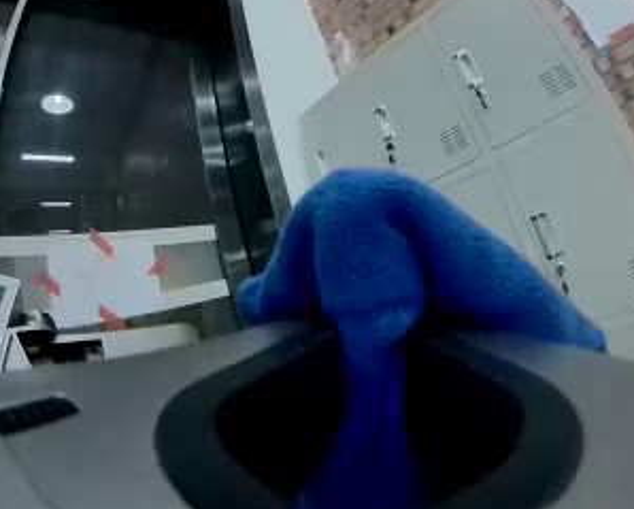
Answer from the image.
1. Along the viewing direction, how far away is the spot at (x=158, y=196) (centimeters)? Roughly is fine. Don't use digits.
One hundred one centimetres
2. distance from camera to the spot at (x=226, y=179) (centimeters)? Roughly is fine. Don't use digits.
One hundred seventeen centimetres
3. distance from the spot at (x=577, y=358) to the spot at (x=526, y=167) (centimeters)? Roughly is fine. Don't use digits.
Sixty-eight centimetres
4. hey which is further back, the spot at (x=249, y=37) or the spot at (x=475, y=30)
The spot at (x=249, y=37)
5. need distance the spot at (x=301, y=179) to the spot at (x=475, y=30)
Give it in centimeters. Roughly is fine. Don't use digits.
Seventy-four centimetres
6. Could you check which is nearer to the camera, the spot at (x=301, y=179) or the spot at (x=577, y=358)?
The spot at (x=577, y=358)
